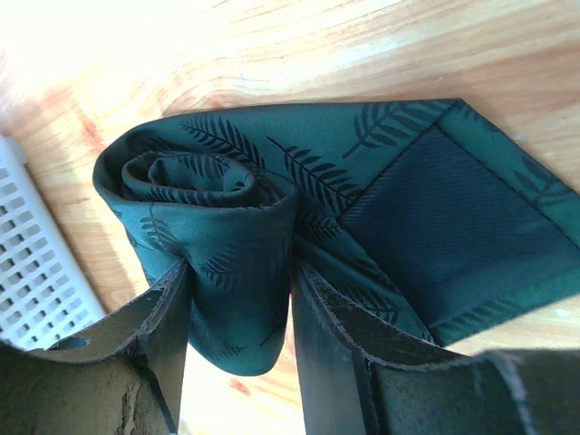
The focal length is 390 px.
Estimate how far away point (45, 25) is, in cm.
18.4
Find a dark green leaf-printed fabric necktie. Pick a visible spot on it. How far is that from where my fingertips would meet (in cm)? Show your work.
Where the fingertips would meet: pixel (244, 267), depth ≈ 14.9 cm
Dark green leaf-printed fabric necktie: pixel (389, 192), depth ≈ 11.2 cm
Forward = object depth − fingertip depth = 11.2 − 14.9 = -3.7 cm
Right of the fingertips ≈ 4.2 cm
Down from the fingertips ≈ -2.6 cm
Distance = √(forward² + right² + down²) = √((-3.7)² + 4.2² + (-2.6)²) = 6.2 cm
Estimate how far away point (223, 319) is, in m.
0.13
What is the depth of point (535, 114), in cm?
8.7
